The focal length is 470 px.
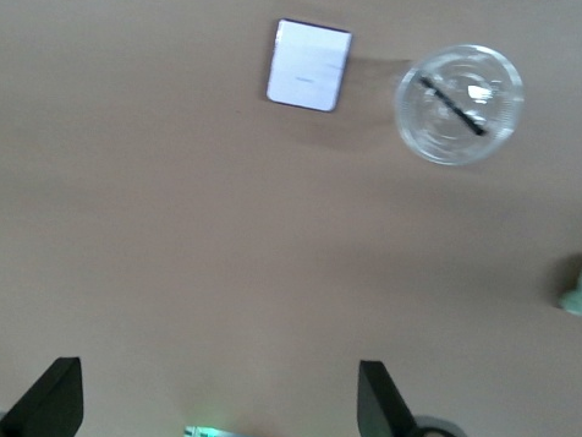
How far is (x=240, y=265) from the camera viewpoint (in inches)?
23.80

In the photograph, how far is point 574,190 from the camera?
1.876 feet

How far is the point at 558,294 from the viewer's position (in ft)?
2.034

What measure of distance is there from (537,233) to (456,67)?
29.6cm

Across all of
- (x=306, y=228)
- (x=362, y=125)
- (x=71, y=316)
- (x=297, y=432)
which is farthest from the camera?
(x=297, y=432)

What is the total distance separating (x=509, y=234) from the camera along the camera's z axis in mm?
592

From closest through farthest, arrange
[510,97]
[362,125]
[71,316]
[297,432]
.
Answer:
[510,97] < [362,125] < [71,316] < [297,432]

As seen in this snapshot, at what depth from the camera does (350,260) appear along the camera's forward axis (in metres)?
0.603

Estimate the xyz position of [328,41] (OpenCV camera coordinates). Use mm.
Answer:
(39, -188, 499)

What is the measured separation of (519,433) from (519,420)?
24 millimetres

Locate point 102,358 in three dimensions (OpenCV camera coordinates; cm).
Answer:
(-26.7, 19.7, 65.6)

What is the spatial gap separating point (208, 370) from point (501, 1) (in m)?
0.576

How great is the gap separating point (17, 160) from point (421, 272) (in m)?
0.519

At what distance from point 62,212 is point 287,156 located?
29.3 centimetres

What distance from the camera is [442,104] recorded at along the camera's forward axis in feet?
1.316

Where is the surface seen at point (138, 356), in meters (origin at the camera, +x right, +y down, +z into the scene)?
(-0.214, 0.194, 0.655)

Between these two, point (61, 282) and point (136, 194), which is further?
point (61, 282)

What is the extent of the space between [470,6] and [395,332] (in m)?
0.400

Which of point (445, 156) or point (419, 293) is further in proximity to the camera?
point (419, 293)

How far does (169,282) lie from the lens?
61.3 centimetres

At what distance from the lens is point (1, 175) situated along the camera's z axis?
0.560 m

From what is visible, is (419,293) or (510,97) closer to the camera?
(510,97)

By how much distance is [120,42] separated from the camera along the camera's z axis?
50.7 cm
